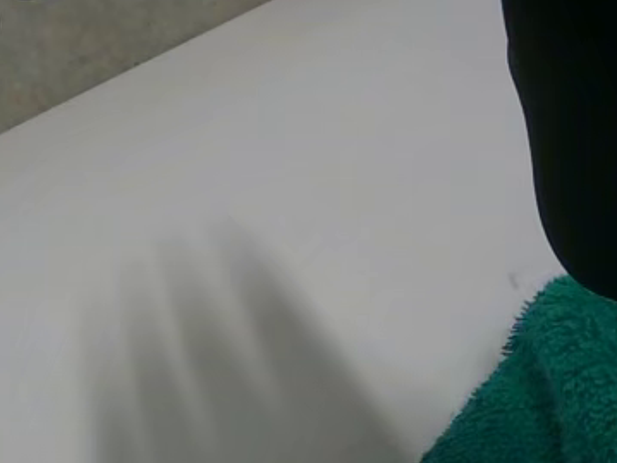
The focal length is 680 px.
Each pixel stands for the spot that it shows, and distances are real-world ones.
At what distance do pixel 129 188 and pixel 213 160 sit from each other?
0.059 m

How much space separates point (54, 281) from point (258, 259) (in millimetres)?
127

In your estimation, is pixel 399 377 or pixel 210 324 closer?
pixel 399 377

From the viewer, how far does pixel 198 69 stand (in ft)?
1.904

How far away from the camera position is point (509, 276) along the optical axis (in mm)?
244

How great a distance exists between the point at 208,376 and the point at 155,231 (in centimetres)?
12.7

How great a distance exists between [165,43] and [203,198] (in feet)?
1.160

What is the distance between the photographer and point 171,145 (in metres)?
0.457

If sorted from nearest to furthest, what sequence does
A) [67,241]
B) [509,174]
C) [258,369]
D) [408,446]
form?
1. [408,446]
2. [258,369]
3. [509,174]
4. [67,241]

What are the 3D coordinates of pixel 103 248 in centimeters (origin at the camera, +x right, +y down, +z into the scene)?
(-11.4, 1.0, 36.7)

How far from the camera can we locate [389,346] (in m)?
0.236

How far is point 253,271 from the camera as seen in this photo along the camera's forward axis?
0.300 metres

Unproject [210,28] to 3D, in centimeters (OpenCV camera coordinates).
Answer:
(-10.1, -20.9, 67.8)

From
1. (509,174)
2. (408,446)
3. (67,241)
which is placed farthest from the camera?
(67,241)

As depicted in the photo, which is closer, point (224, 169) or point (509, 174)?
point (509, 174)

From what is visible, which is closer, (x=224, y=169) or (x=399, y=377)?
(x=399, y=377)

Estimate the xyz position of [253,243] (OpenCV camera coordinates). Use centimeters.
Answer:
(-2.6, 0.6, 31.7)

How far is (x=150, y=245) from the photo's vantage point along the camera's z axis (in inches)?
13.75

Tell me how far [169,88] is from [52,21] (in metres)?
0.163

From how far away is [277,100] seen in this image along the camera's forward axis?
1.490 feet

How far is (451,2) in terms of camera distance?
49.4 centimetres

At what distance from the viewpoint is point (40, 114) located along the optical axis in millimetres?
649

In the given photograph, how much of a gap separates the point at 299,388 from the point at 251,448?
0.026 m
